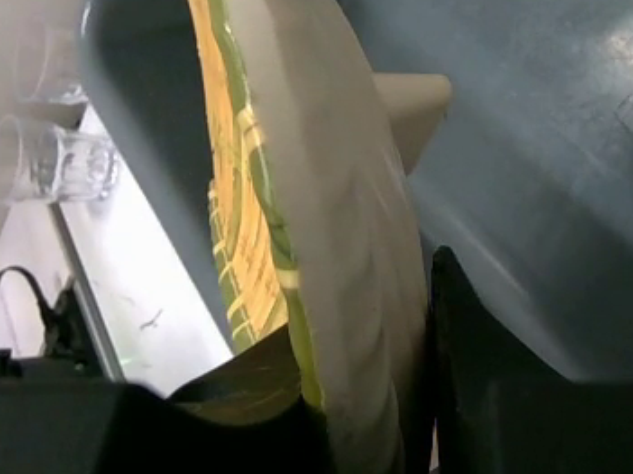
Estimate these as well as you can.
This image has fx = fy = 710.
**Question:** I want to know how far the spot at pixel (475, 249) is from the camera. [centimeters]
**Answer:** The depth is 36.1 centimeters.

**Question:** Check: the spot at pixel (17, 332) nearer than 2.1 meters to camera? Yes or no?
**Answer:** Yes

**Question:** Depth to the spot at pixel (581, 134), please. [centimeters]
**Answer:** The spot at pixel (581, 134) sits about 31.4 centimeters away.

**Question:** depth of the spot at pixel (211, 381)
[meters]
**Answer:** The spot at pixel (211, 381) sits about 0.084 meters away.

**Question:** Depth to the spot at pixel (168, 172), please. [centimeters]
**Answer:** It's about 34.7 centimeters away.

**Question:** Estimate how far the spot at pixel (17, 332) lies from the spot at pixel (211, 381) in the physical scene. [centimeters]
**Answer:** Approximately 88.3 centimeters.

